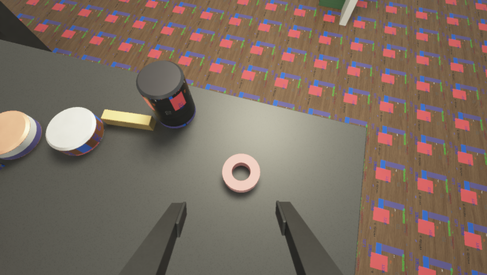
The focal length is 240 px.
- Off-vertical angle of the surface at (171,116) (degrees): 0 deg
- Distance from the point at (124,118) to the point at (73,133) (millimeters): 85 mm
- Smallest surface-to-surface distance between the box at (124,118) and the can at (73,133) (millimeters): 6 mm
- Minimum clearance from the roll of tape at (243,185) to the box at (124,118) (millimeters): 155 mm
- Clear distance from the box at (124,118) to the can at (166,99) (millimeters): 6 mm
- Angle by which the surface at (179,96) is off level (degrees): 90 deg
